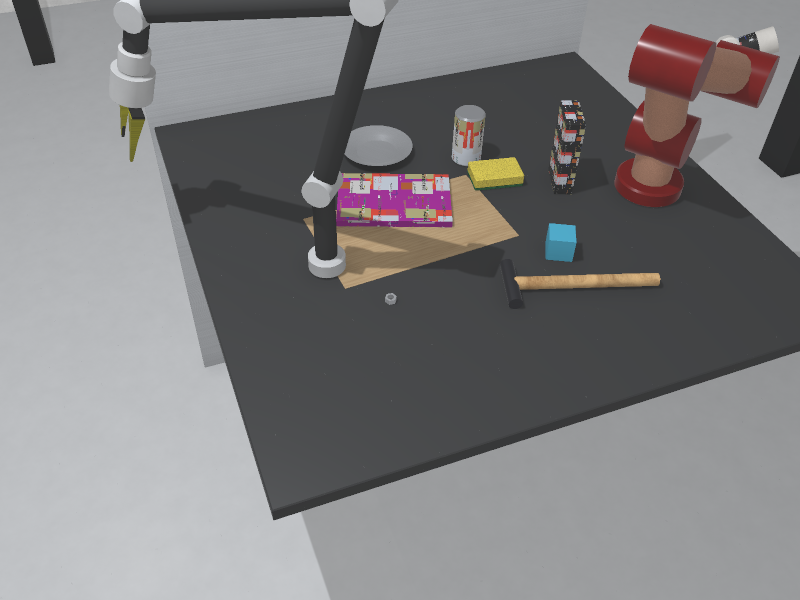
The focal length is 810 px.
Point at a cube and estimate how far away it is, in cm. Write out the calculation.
Pixel: (560, 242)
Edges: (559, 260), (562, 224)
Size in the image = sqrt((562 - 559)^2 + (260 - 224)^2) = 36 px
Actual size ≈ 7.0 cm
Distance = focal length * actual size / size in the image = 810 * 7.0 / 36 = 157.5 cm
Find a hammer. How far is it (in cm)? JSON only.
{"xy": [567, 282], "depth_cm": 152.1}
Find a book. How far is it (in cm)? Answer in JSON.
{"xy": [394, 200], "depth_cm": 169.6}
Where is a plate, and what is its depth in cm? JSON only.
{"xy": [378, 145], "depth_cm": 185.9}
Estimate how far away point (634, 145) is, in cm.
166.6
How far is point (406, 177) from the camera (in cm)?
175.4
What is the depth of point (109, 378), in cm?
247.0
